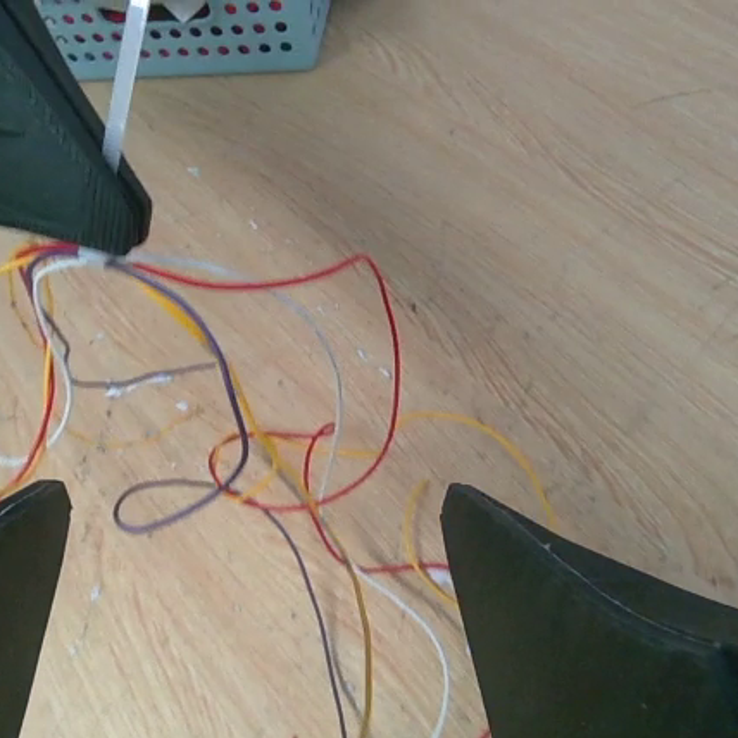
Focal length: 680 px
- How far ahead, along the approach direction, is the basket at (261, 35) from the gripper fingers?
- 38.8 cm.
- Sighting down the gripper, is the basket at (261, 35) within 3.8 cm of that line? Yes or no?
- No.
